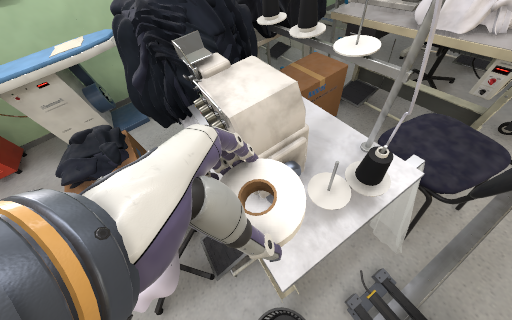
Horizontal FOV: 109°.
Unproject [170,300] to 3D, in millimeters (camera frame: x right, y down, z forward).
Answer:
(-527, 867, 1144)

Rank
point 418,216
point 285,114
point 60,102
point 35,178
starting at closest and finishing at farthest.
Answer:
point 285,114 → point 418,216 → point 60,102 → point 35,178

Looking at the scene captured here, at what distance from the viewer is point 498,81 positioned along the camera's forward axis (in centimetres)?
88.2

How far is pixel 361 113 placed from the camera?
1.803m

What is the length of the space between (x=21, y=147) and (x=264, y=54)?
11.336 feet

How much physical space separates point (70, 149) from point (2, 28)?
185.5cm

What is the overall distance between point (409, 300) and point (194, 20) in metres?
1.641

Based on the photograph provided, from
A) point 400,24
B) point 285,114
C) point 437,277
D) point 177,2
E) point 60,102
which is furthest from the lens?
point 60,102

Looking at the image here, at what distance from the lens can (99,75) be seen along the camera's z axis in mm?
2314

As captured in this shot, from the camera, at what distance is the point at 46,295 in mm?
41

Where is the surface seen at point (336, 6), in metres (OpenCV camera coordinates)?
(0.859, -1.637, 1.979)

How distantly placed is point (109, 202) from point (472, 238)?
1709 mm

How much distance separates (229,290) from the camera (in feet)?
3.690

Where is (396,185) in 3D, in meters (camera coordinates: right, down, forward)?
(0.425, 0.077, 0.562)

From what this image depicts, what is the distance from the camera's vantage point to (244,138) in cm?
42.8

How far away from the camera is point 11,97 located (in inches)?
64.21

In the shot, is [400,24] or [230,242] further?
[400,24]

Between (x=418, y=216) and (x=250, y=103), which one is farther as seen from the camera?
(x=418, y=216)

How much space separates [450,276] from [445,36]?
4.122 ft

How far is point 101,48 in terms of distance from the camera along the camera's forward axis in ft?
5.544

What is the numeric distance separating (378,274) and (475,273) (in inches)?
19.97

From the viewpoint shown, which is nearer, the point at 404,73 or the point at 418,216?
the point at 404,73

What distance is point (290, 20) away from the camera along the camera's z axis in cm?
123.1
